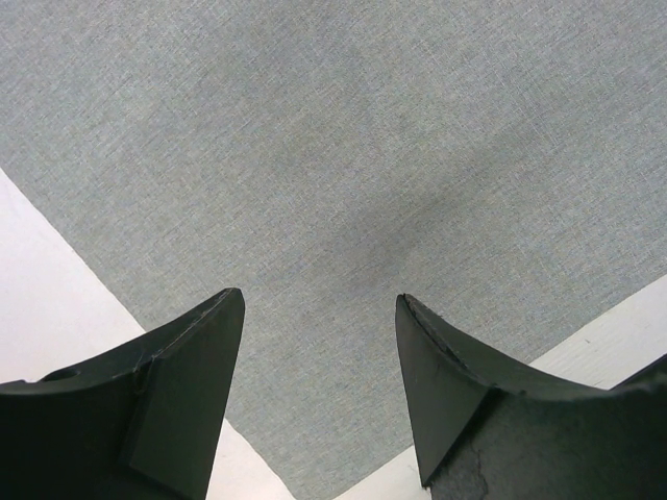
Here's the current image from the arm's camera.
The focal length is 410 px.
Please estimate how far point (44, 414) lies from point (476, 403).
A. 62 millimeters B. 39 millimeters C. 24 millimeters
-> A
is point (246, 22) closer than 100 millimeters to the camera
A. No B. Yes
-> A
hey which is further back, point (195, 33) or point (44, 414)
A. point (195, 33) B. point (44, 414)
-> A
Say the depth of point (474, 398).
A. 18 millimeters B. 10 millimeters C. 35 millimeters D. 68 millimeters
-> D
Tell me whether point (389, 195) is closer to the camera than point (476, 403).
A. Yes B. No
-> B
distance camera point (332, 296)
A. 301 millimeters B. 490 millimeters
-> A
